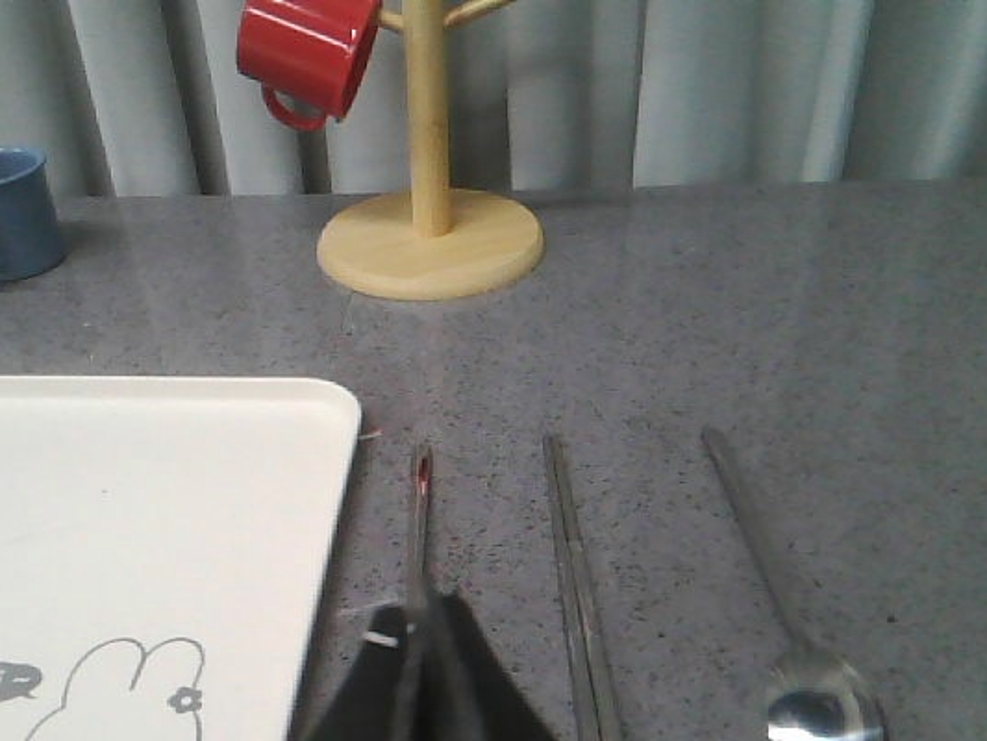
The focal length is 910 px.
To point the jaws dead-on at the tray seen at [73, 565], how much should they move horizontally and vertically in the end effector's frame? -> left: 5.6 inches and down: 4.5 inches
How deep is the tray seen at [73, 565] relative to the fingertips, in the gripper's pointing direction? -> about 9.1 inches
